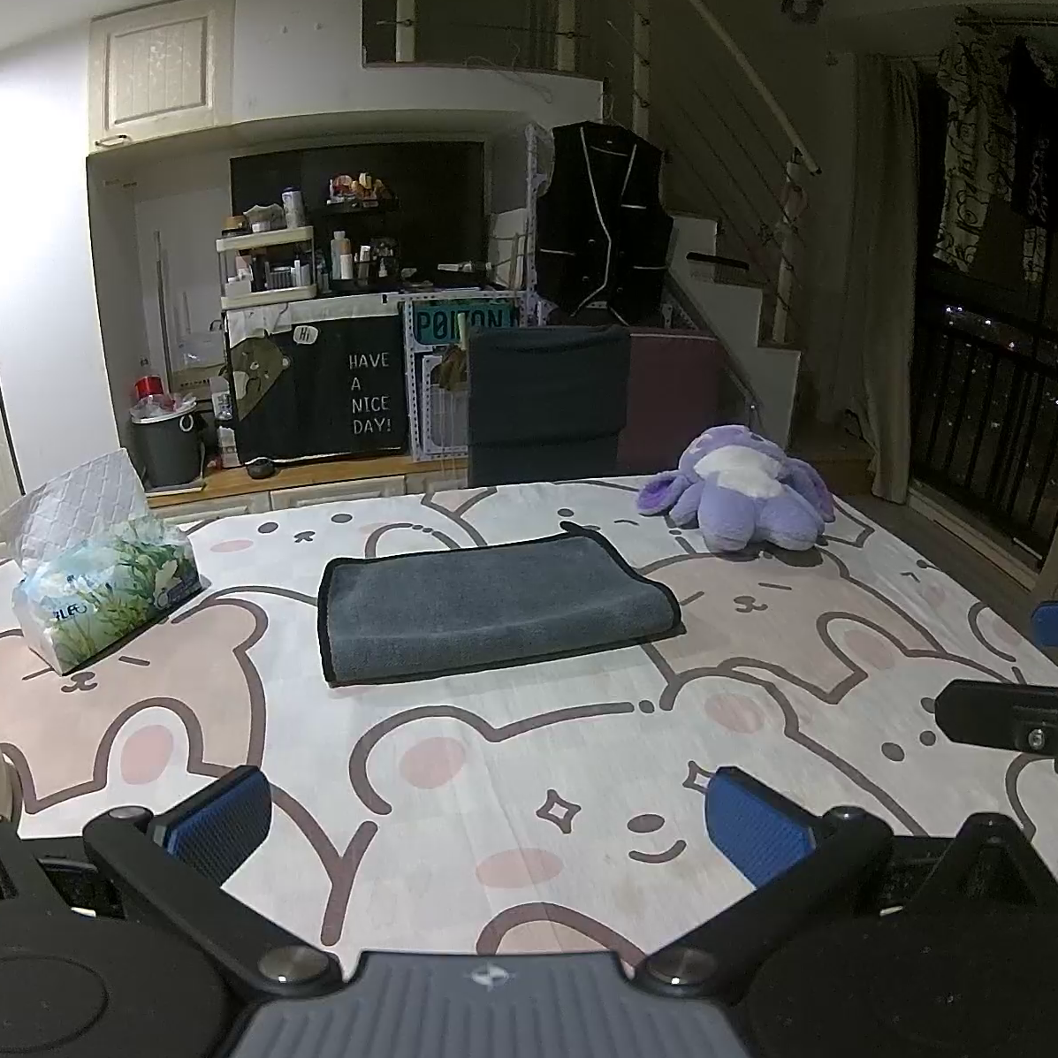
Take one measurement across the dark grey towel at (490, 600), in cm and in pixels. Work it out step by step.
Actual size ≈ 29.6 cm
Opposite edges: (318, 627), (643, 578)
Size in the image = √((643 − 318)² + (627 − 578)²) = 329 px
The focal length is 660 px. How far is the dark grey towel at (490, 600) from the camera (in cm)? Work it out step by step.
Depth = focal length × actual size / size in the image = 660 × 29.6 / 329 = 59.4 cm
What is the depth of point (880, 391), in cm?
262.1
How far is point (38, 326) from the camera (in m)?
1.653
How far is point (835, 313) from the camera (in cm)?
264.1
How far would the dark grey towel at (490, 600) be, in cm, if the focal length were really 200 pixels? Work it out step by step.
Depth = focal length × actual size / size in the image = 200 × 29.6 / 329 = 18.0 cm
